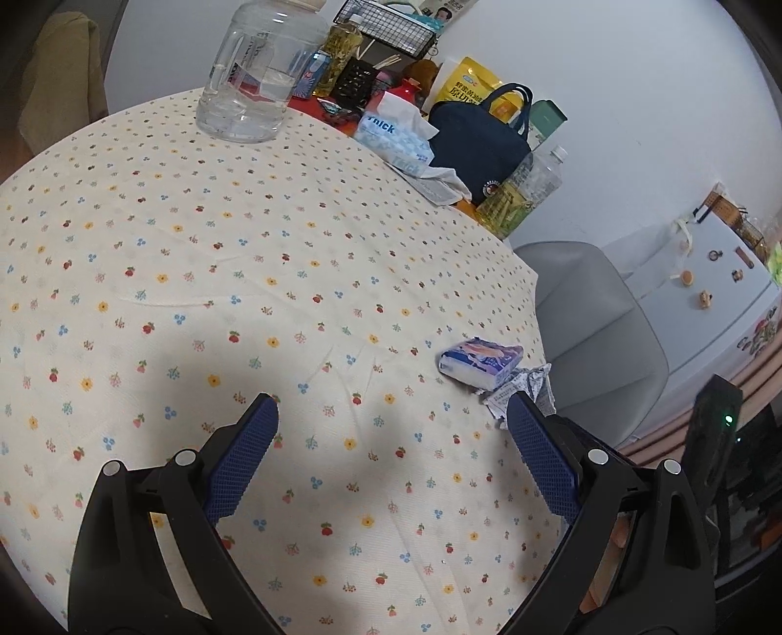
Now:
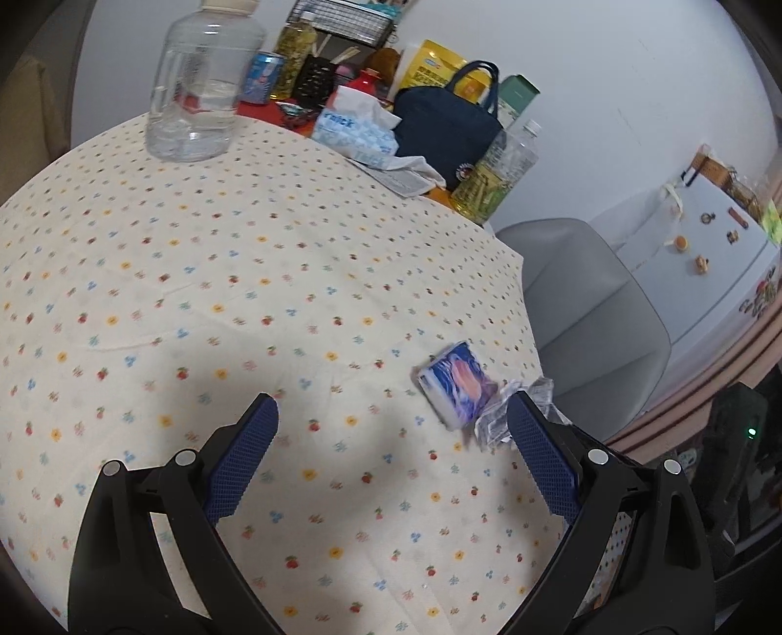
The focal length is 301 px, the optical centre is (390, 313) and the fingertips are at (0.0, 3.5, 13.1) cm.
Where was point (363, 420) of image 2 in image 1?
[399, 400]
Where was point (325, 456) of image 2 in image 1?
[365, 430]
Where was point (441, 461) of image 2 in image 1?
[461, 448]
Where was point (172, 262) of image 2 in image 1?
[226, 232]
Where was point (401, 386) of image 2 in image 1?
[432, 374]
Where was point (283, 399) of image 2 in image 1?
[329, 373]
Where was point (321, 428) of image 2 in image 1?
[363, 402]
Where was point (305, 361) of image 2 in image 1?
[351, 340]
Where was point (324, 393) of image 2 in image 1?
[367, 371]
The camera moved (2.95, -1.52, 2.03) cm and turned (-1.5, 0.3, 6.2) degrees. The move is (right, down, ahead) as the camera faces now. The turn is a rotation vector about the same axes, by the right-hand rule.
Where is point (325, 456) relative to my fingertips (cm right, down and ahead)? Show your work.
Same point in image 1: (365, 430)
Lens distortion: too large to triangulate
Depth ~ 16.1 cm
Right of the camera ~ -3.9 cm
Down from the camera ~ 8.5 cm
From the fingertips = (right, down, depth) - fingertips = (-3.9, 8.5, 16.1) - (0.0, 3.5, 13.1) = (-3.9, 5.0, 3.0) cm
If I closed now, would that point be between the fingertips? no
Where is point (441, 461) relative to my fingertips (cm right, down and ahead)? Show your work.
Same point in image 1: (461, 448)
Lens distortion: too large to triangulate
Depth ~ 19.6 cm
Right of the camera ~ 3.7 cm
Down from the camera ~ 10.7 cm
From the fingertips = (right, down, depth) - fingertips = (3.7, 10.7, 19.6) - (0.0, 3.5, 13.1) = (3.7, 7.2, 6.5) cm
If I closed now, would that point be between the fingertips? no
